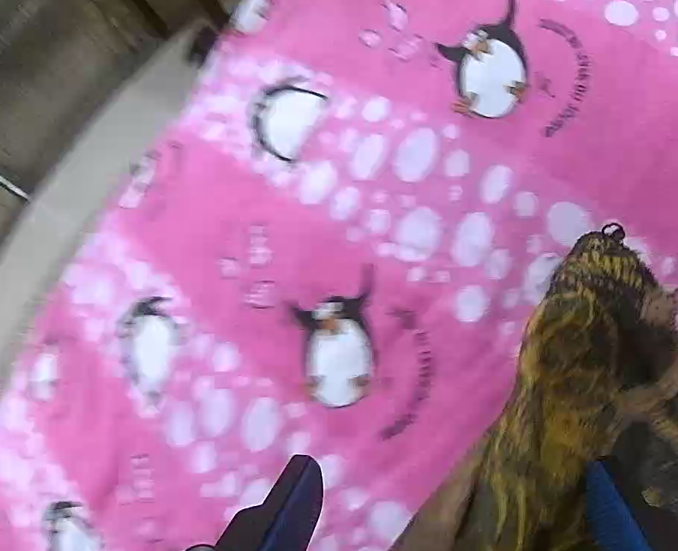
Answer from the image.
Input: Could you estimate how far the spot at pixel [260, 301] is from the camera?
A. 38 cm
B. 22 cm
Output: B
Input: Measured from the camera, is the spot at pixel [412, 550] farther than the spot at pixel [129, 259]?
A. Yes
B. No
Output: B
Input: What is the distance between the camera and the spot at pixel [581, 49]?
A. 25 cm
B. 41 cm
C. 15 cm
D. 9 cm
Output: C
Input: Let me check the distance from the spot at pixel [260, 301] to the spot at pixel [581, 49].
A. 10 cm
B. 4 cm
C. 6 cm
D. 18 cm
Output: D
Input: If you stretched a string from the spot at pixel [404, 22] straight to the spot at pixel [667, 162], how long would it be?
A. 8 cm
B. 14 cm
Output: B
Input: Using depth, how far is the spot at pixel [286, 50] from the spot at pixel [129, 259]?
A. 24 cm
B. 10 cm
C. 6 cm
D. 15 cm
Output: D
